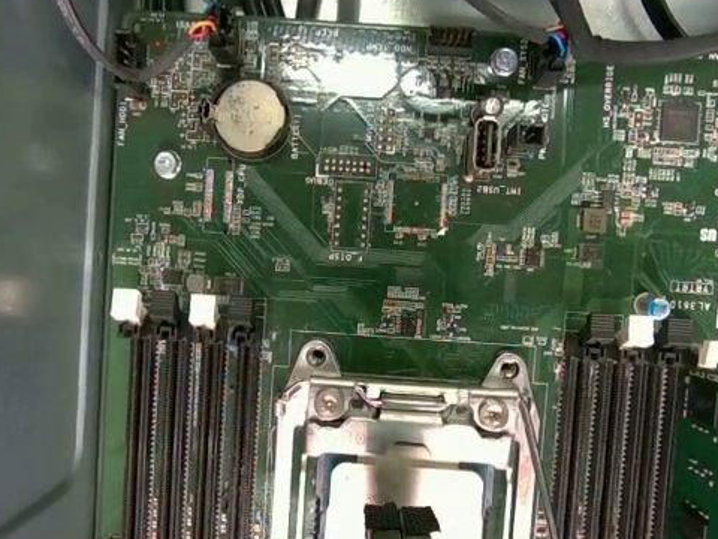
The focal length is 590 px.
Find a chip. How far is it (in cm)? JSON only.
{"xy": [678, 114], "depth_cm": 16.9}
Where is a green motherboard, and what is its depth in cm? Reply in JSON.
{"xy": [681, 184], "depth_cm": 17.0}
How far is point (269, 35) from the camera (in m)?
0.169
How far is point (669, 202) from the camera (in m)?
0.170
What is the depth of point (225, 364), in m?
0.169
